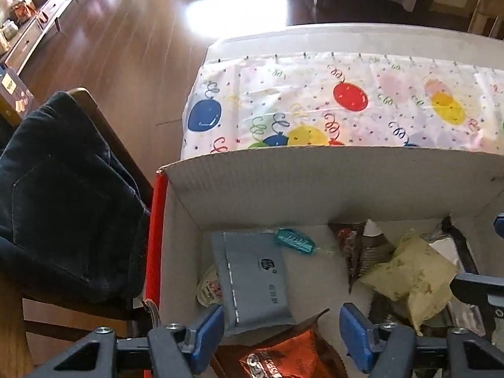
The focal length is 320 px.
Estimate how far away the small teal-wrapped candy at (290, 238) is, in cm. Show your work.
Physical size ≈ 3.6 cm
Endpoints: (276, 232), (315, 249)
Apparent size = √((315 − 276)² + (249 − 232)²) = 43 px
Distance = focal length × physical size ÷ apparent size = 320 × 3.6 ÷ 43 = 26.8 cm
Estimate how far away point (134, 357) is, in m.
0.08
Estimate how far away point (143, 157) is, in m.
1.26
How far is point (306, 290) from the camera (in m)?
0.27
